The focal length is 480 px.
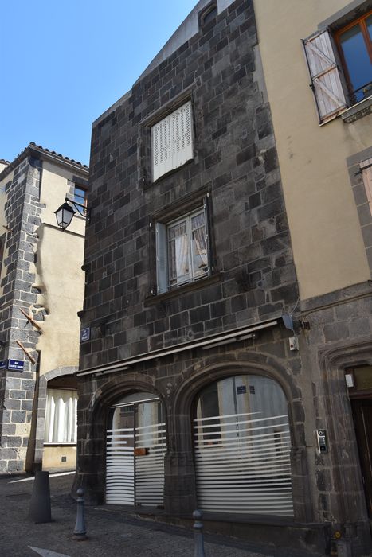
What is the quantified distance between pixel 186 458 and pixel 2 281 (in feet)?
28.9

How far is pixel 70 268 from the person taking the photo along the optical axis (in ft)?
48.2

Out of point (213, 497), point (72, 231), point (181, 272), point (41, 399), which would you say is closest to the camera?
point (213, 497)

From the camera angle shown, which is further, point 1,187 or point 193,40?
point 1,187

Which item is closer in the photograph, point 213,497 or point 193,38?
point 213,497

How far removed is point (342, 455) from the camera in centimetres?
576

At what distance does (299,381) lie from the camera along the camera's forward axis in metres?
6.40

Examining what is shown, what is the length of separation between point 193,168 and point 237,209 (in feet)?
5.34

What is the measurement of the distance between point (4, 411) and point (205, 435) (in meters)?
6.55

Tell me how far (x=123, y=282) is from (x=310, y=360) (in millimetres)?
4508

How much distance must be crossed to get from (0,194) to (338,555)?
47.0ft

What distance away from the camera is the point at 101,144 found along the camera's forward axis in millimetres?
11672

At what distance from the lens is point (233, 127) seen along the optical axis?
8.50m

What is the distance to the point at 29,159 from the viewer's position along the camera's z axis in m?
14.8

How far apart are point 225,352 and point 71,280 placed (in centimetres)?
832

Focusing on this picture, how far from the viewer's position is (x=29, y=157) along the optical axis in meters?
14.8

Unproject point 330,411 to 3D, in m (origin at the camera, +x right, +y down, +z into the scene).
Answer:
(1.79, 1.64, 5.96)

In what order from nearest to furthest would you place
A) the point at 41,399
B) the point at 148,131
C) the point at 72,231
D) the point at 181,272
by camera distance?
the point at 181,272 → the point at 148,131 → the point at 41,399 → the point at 72,231

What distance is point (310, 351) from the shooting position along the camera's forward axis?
21.0 ft

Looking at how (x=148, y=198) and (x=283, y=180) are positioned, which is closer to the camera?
(x=283, y=180)

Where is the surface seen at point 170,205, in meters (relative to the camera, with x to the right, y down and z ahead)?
(-0.29, -1.39, 9.23)

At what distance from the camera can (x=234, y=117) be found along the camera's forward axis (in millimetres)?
8547

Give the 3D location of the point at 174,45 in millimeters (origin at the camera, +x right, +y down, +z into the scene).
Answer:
(-258, -5027, 10438)
